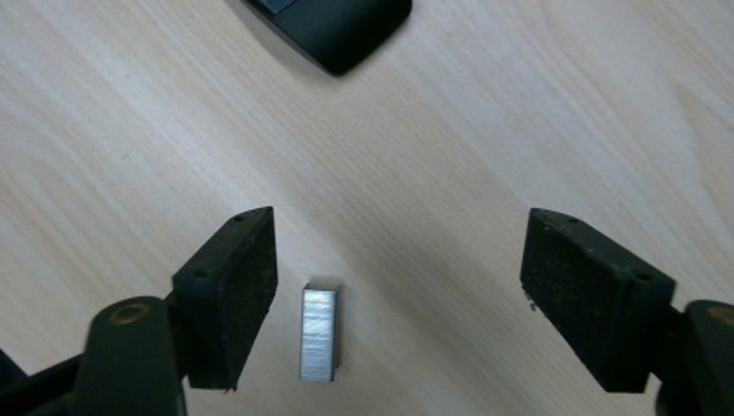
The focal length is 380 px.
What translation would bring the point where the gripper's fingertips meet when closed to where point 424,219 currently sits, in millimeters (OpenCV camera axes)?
(13, -2, 29)

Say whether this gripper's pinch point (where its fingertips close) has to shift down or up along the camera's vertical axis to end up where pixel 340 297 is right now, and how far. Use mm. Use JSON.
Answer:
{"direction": "down", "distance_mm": 28}

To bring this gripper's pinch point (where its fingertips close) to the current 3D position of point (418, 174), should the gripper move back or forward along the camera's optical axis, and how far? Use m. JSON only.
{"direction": "forward", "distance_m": 0.028}

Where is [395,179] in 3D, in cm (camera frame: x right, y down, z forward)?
(1.1, -1.1, 14.1)

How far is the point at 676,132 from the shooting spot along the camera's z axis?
137 mm

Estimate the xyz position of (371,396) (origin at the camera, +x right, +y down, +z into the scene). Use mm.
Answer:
(2, 74, 147)

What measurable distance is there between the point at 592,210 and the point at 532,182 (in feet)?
0.08

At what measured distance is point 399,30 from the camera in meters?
0.14

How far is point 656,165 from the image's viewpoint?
0.14 meters

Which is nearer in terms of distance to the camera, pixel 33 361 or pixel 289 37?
pixel 289 37

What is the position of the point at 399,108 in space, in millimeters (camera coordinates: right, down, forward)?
(12, -37, 140)

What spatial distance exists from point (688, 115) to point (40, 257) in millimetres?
253

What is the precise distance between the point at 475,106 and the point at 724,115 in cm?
9.0

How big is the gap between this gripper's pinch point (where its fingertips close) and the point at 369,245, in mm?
33

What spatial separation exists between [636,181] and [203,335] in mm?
151

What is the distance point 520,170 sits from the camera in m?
0.14

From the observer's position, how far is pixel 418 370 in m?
0.15

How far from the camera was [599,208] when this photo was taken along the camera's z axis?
0.458 ft

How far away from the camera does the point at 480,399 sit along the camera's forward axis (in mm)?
146

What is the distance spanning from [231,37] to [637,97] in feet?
0.50

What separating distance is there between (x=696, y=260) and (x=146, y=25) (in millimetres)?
225

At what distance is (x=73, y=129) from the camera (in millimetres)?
145

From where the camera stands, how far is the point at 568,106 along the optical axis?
13.8 centimetres
